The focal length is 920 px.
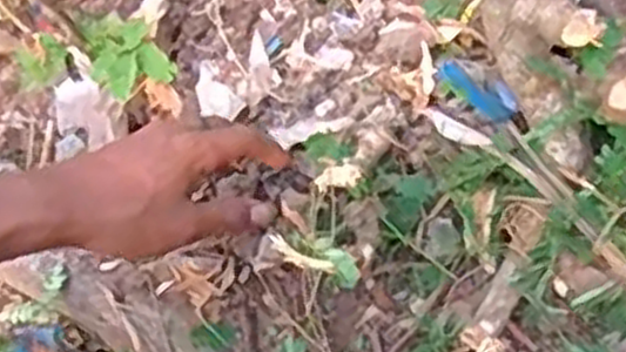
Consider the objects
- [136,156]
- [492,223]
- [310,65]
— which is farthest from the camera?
[310,65]

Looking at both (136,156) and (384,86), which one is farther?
(384,86)

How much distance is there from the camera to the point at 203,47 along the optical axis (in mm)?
657

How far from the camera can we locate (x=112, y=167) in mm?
471

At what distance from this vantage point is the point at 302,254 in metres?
0.49

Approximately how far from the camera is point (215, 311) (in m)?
0.60

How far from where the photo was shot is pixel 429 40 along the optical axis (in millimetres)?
642

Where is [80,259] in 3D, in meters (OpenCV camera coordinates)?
(-0.154, 0.056, 0.617)

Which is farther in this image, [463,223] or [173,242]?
[463,223]

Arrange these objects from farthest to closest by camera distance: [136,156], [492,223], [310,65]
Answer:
[310,65], [492,223], [136,156]

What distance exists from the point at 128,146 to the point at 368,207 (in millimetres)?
144

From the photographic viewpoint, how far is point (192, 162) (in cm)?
49.4

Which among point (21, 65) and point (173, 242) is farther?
point (21, 65)

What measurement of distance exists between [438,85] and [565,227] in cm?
12.8

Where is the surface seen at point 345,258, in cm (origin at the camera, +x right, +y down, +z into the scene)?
(1.8, 4.4, 49.4)

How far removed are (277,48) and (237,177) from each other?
0.331ft

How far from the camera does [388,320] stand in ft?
1.91

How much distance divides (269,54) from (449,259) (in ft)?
0.62

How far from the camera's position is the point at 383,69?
62.5 cm

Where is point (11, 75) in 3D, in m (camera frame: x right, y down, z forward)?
(-0.226, -0.075, 0.692)

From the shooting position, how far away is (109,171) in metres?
0.47

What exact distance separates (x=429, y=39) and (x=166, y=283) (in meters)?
0.24

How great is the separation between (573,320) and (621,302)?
0.03 metres
